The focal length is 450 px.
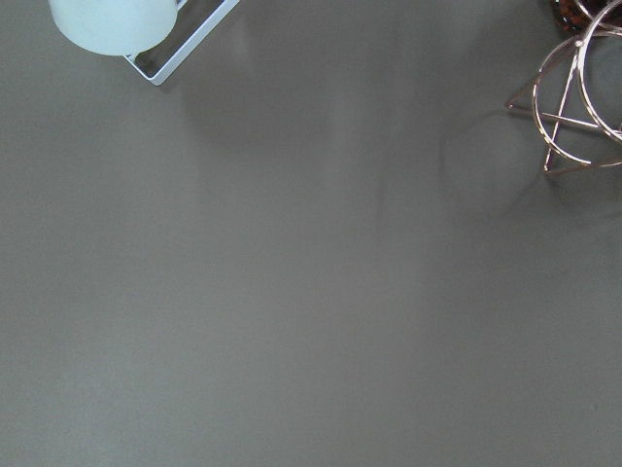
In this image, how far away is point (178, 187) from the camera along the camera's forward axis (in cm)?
37.4

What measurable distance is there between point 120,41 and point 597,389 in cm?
42.4

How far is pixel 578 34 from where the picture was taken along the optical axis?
1.143ft

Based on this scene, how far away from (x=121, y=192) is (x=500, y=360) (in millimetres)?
335

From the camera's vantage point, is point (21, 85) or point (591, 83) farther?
point (21, 85)

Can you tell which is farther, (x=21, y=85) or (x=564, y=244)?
(x=21, y=85)

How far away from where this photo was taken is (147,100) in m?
0.375

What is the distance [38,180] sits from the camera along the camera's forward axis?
1.255 ft

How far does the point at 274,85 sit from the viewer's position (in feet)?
1.203

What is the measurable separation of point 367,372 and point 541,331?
0.459 ft

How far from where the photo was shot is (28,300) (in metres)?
0.385

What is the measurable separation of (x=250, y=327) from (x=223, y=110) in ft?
0.587

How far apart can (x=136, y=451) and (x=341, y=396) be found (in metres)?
0.180

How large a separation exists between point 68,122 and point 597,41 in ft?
1.412

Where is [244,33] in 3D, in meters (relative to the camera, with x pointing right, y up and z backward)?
(-0.055, 0.165, -0.368)

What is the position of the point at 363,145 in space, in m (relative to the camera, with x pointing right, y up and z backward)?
(0.042, 0.073, -0.362)

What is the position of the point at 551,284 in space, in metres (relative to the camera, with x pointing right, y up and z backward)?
(0.187, -0.038, -0.353)

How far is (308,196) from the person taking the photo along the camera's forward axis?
0.365 m

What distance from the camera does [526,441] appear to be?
0.355 m

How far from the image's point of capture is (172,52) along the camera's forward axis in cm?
37.0
